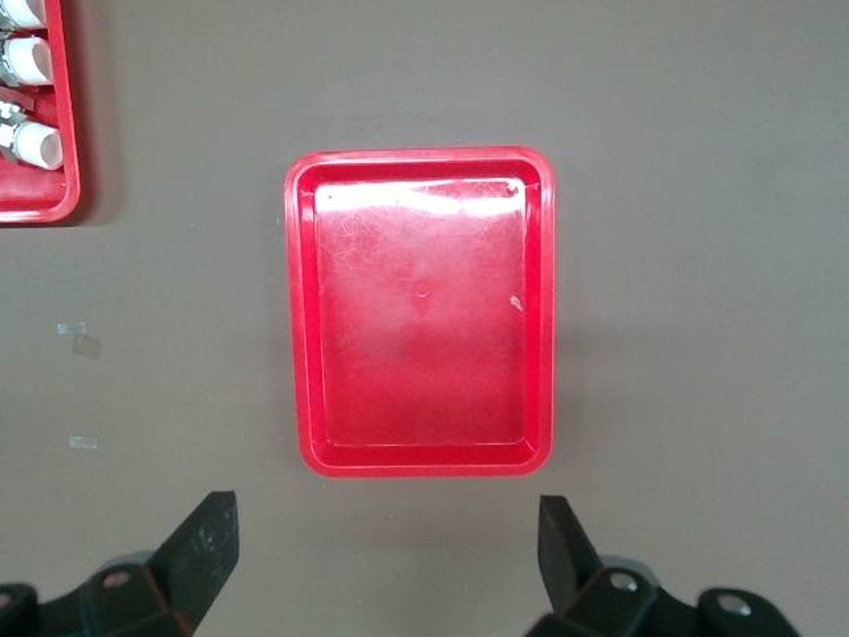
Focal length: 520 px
What's the camera depth reading for the red tray seen at (422, 248)?
535 mm.
Grasp planning: width of the red tray seen at (422, 248)?
262 mm.
